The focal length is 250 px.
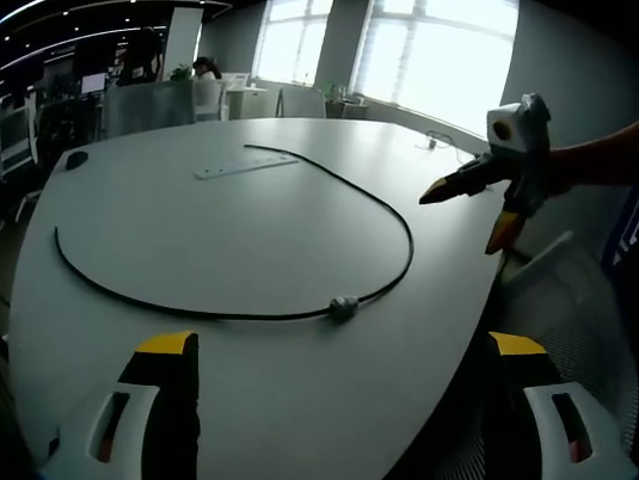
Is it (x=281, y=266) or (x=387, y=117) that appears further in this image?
(x=387, y=117)

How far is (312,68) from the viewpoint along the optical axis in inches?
127.72

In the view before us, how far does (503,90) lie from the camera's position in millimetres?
1542

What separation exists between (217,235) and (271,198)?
155 mm

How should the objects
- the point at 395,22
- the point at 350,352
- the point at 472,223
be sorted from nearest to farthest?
the point at 350,352 → the point at 472,223 → the point at 395,22

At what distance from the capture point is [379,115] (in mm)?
2695

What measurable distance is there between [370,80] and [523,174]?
316.6 centimetres

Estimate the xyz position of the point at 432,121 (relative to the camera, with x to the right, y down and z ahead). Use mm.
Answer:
(1176, -1241, 2245)

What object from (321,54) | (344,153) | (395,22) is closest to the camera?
(344,153)

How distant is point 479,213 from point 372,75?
2828 millimetres

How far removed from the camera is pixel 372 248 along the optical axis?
15.82 inches

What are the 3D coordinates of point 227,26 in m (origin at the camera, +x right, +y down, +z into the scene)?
(-2.369, -5.017, 4.149)

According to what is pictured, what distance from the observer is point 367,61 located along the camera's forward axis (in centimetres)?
260.8

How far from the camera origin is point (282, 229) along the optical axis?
1.332 feet

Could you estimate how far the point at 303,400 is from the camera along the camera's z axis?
0.195m

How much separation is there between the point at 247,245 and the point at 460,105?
8.665 ft

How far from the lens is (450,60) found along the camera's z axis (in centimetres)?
187.5

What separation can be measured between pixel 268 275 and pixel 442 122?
2602 mm

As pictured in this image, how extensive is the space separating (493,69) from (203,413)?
2889 millimetres

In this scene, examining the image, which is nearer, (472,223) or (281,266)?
(281,266)

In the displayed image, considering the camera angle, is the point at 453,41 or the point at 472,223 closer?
the point at 472,223

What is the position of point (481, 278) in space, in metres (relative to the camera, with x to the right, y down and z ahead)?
(0.283, 0.073, 0.376)

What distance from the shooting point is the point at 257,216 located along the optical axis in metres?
0.426
